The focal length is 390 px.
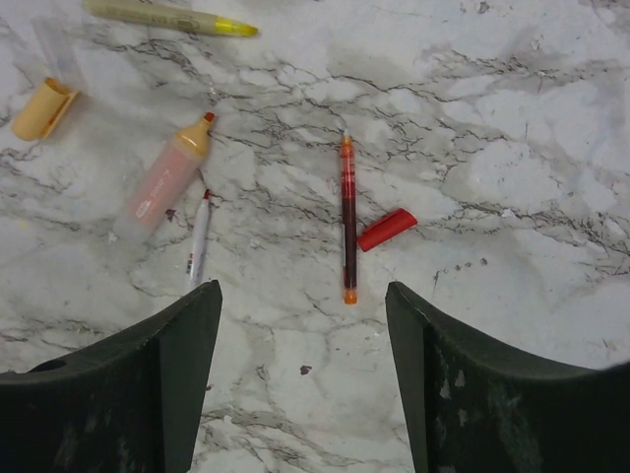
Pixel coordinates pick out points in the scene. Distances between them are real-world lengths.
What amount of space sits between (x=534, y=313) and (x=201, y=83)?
288 mm

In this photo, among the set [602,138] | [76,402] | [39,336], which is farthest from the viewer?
[39,336]

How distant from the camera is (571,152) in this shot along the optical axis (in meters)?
0.261

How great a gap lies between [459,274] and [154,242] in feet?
0.723

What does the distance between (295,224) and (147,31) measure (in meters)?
0.155

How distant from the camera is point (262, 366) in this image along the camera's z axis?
296mm

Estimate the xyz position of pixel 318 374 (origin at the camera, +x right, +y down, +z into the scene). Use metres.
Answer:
(0.000, 0.105, 0.298)

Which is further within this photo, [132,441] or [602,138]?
[602,138]

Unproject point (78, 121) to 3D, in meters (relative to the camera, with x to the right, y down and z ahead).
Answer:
(-0.160, -0.078, 0.254)

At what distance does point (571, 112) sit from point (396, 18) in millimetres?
133

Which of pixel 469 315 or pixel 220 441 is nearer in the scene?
pixel 469 315

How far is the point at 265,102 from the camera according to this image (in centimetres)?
25.2

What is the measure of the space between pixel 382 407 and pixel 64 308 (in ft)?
0.834

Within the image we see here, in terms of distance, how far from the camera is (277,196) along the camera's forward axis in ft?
0.874

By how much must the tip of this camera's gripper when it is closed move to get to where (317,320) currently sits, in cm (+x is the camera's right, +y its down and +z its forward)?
(0.5, 4.1, 13.8)

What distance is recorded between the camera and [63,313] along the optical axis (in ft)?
0.936

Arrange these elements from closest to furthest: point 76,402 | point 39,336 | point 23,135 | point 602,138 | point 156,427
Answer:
point 76,402 → point 156,427 → point 23,135 → point 602,138 → point 39,336

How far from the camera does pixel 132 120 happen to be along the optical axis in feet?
0.835

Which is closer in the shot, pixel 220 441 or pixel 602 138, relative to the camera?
pixel 602 138

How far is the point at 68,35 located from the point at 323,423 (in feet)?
1.074

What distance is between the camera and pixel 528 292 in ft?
0.930

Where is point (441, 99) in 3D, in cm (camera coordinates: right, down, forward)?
(8.1, -9.2, 25.3)

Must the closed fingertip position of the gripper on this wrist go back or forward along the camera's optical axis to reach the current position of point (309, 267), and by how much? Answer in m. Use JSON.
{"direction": "forward", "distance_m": 0.129}

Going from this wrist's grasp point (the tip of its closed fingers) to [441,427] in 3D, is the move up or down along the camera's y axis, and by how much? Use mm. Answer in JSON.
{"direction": "down", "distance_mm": 21}

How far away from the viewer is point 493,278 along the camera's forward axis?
0.922 ft

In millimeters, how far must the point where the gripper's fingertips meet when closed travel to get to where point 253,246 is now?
132

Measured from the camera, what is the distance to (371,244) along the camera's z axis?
0.868 feet
